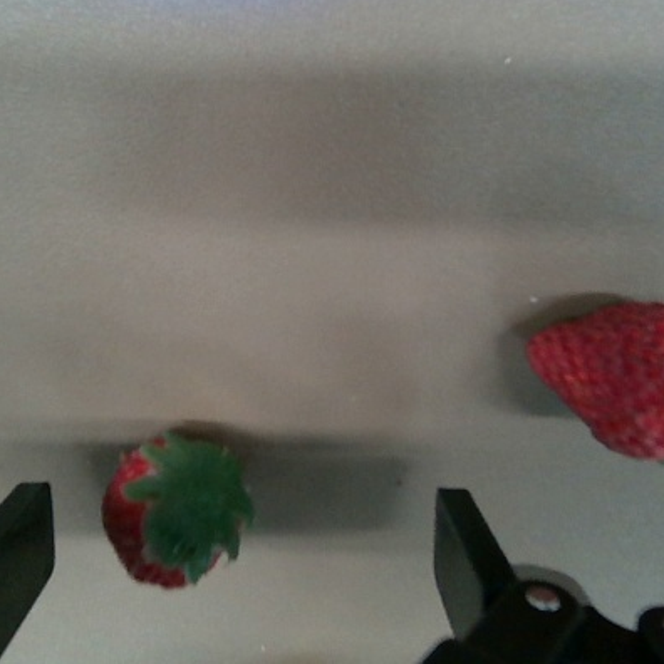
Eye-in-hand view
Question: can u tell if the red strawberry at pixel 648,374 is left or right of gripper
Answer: right

